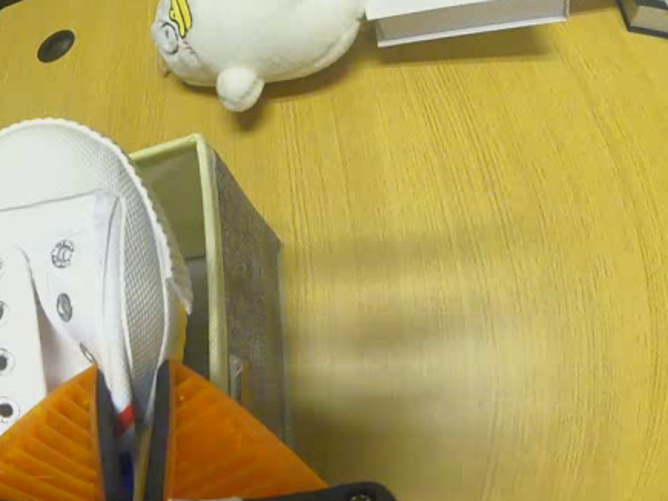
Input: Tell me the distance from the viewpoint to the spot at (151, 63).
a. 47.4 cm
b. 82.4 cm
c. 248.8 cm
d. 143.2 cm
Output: a
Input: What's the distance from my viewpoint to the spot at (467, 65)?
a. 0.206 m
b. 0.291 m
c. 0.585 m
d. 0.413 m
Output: d
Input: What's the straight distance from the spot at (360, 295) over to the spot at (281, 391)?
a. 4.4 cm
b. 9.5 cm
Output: b
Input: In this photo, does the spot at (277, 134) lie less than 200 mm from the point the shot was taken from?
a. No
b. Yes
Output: a
